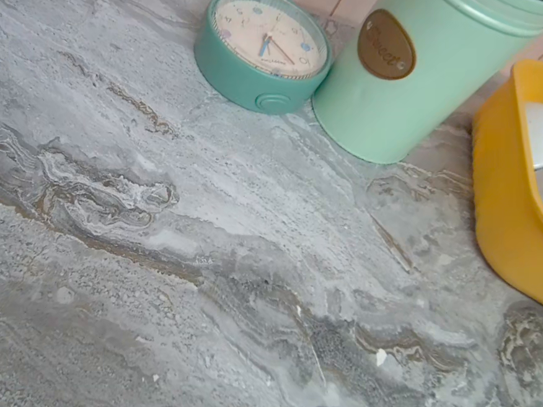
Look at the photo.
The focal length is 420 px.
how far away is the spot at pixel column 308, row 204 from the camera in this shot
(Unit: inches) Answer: 13.8 in
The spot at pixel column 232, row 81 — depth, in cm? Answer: 35.8 cm
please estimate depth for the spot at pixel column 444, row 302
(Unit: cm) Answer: 36.6 cm
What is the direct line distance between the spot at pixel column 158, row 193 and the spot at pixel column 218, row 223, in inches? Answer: 1.9 in
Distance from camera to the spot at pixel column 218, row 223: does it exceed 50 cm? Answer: Nope
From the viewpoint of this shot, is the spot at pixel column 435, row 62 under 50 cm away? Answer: Yep
